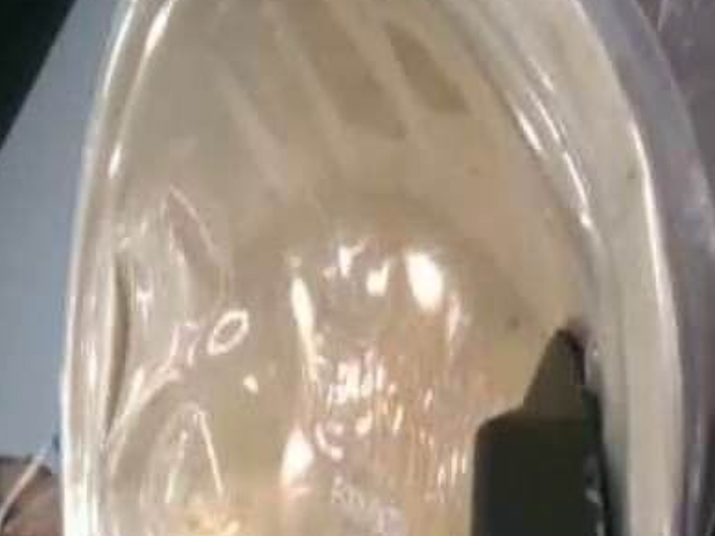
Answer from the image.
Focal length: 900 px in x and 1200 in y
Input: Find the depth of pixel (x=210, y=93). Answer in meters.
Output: Its depth is about 0.192 m.
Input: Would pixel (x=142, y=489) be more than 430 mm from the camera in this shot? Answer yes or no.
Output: No.
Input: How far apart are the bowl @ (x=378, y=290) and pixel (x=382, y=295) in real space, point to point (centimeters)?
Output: Estimated: 0.1 cm.
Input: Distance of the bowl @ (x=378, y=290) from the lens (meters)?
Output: 0.183 m, roughly.
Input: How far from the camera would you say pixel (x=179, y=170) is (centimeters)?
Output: I'd say 20.3 cm.
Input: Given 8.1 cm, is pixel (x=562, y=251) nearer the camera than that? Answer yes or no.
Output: No.
